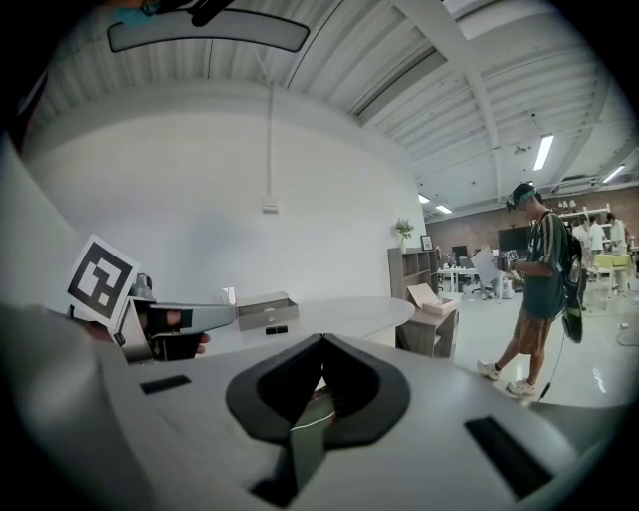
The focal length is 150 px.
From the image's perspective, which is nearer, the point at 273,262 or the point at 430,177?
the point at 273,262

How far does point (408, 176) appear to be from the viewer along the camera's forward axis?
65.81 inches

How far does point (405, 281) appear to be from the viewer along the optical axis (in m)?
1.395

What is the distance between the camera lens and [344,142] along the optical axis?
3.767 feet

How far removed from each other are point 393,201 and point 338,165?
0.702 meters

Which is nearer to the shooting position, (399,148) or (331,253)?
(331,253)

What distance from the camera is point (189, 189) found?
0.597 m

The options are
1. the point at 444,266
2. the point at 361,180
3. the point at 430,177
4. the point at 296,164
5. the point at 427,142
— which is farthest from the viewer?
the point at 444,266

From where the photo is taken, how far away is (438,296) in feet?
4.792

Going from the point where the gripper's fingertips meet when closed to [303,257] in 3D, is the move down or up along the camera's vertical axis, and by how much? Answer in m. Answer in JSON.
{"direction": "up", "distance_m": 0.056}

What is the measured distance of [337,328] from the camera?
46.9 cm

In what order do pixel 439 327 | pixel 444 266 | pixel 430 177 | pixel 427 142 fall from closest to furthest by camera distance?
pixel 439 327 < pixel 427 142 < pixel 430 177 < pixel 444 266

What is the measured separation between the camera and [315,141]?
992mm

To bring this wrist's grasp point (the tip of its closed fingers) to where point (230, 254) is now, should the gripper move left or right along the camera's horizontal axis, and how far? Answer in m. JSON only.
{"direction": "left", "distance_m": 0.460}

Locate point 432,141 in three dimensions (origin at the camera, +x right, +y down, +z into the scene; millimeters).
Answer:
(1619, -1716, 1574)

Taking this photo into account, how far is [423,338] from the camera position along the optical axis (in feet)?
3.381

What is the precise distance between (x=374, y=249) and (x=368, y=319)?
80.3cm

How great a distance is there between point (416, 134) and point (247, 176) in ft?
7.365

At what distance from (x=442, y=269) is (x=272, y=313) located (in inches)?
161.90

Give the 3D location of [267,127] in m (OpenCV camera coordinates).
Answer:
(-0.377, -0.905, 0.812)

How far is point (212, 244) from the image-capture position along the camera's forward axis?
0.657m

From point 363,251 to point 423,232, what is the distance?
1.173m

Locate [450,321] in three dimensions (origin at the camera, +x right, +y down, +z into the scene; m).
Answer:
(1.430, 0.704, 1.302)

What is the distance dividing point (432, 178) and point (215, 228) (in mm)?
3768

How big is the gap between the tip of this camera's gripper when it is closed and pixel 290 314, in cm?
51.9

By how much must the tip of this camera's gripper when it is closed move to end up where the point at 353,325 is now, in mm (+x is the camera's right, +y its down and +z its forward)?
(116, 176, 376)

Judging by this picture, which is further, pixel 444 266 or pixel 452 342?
pixel 444 266
